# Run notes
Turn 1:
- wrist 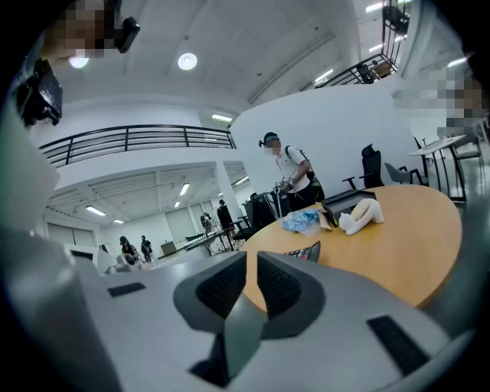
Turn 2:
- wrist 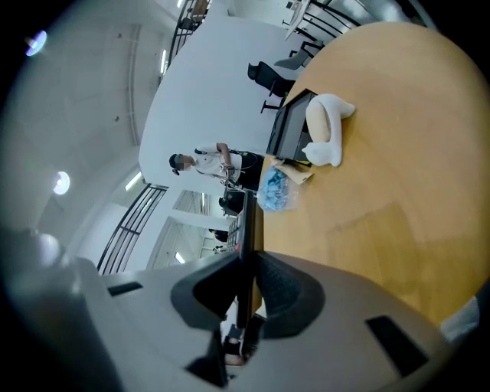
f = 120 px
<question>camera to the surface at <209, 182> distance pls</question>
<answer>Roughly 9.2 feet.</answer>
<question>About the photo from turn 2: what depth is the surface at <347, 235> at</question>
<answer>Looks like 0.5 feet.</answer>
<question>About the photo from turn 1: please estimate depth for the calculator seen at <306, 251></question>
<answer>Around 1.0 feet.</answer>
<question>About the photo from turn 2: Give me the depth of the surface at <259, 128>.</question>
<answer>Roughly 6.6 feet.</answer>
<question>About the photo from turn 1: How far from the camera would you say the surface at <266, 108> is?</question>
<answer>The depth is 8.4 feet.</answer>
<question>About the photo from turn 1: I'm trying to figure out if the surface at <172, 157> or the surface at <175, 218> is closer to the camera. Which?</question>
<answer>That's the surface at <172, 157>.</answer>
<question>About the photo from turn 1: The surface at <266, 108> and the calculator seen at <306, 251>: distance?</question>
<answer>~10.9 feet</answer>
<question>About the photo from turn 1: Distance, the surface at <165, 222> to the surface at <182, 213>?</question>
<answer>Roughly 3.1 feet in a straight line.</answer>
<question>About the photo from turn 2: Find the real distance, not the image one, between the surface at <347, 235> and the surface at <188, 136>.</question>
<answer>I get 8.9 feet.</answer>
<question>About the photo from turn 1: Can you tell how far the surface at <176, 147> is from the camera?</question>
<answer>It's 7.6 feet away.</answer>
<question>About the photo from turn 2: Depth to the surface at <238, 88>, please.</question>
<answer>That's 5.2 feet.</answer>
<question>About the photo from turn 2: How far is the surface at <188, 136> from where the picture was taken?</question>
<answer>Roughly 6.9 feet from the viewpoint.</answer>
